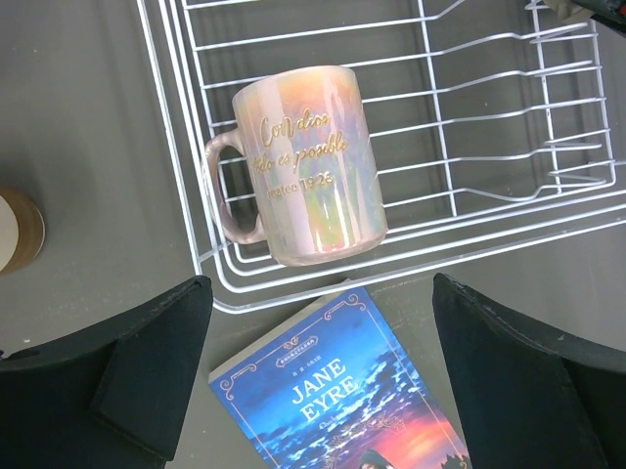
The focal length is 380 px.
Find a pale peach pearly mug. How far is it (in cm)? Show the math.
Location: (300, 134)
Opposite edges: (273, 76), (312, 264)
Apparent span = √((312 − 273)² + (264 − 76)²) = 192 px
Physical span ≈ 11.4 cm
Depth = focal length × physical span ÷ apparent span = 380 × 11.4 ÷ 192 = 22.6 cm
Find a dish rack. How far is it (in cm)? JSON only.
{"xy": [485, 112], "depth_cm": 35.9}
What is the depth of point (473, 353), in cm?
10.8
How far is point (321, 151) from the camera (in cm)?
22.7
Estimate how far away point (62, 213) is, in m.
0.298
